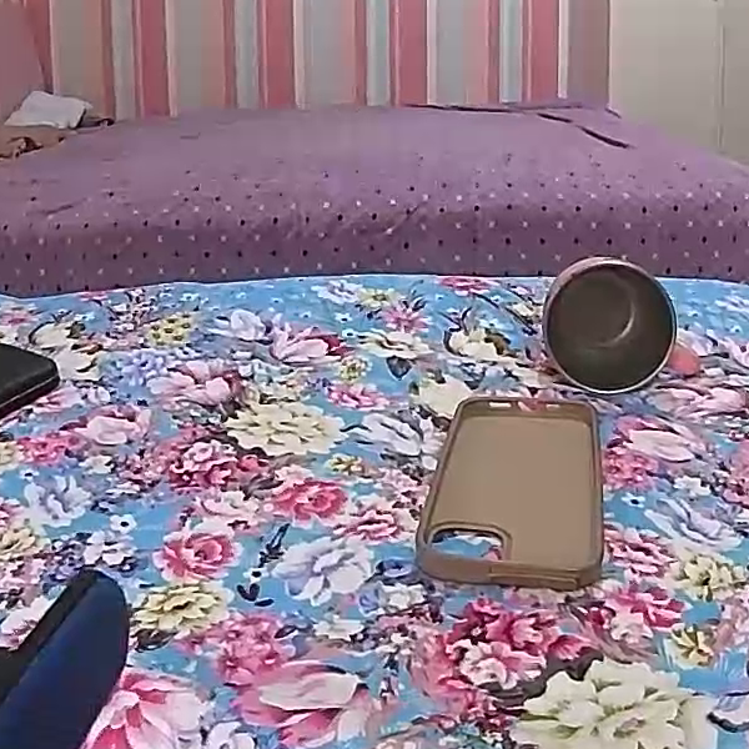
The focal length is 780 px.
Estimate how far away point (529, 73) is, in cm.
292.2
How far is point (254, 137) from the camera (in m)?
1.787
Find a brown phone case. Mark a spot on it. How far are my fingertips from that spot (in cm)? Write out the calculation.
Where the fingertips would meet: pixel (436, 563), depth ≈ 13.1 cm
Brown phone case: pixel (517, 476), depth ≈ 36.0 cm
Ahead = object depth - fingertip depth = 36.0 - 13.1 = 22.9 cm
Right of the fingertips ≈ 3.8 cm
Down from the fingertips ≈ 1.9 cm
Total distance = √(ahead² + right² + down²) = √(22.9² + 3.8² + 1.9²) = 23.3 cm
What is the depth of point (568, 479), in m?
0.352
